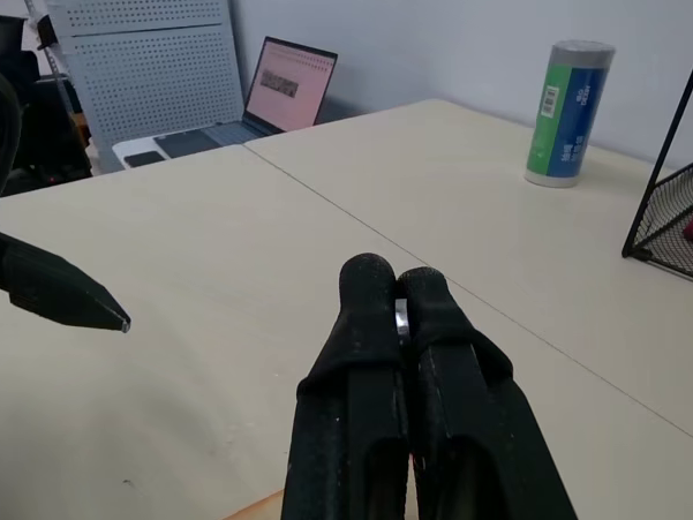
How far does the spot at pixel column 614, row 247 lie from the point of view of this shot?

Its depth is about 415 millimetres.

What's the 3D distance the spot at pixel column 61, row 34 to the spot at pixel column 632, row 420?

Around 1419 millimetres, point to point.

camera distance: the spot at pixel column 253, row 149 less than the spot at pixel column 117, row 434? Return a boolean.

False

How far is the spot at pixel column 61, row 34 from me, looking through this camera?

1142 millimetres or so.

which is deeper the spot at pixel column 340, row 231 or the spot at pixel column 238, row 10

The spot at pixel column 238, row 10 is further.

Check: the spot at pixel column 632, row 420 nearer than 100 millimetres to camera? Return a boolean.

False

